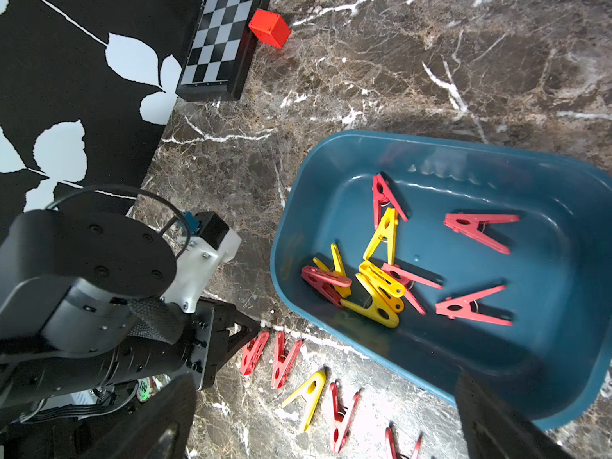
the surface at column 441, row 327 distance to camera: 22.7 centimeters.
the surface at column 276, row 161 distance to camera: 37.6 centimeters.
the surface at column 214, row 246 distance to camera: 27.1 centimeters.
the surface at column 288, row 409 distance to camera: 29.3 centimeters.
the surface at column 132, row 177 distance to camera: 59.7 centimeters.
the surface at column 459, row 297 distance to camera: 21.5 centimeters.
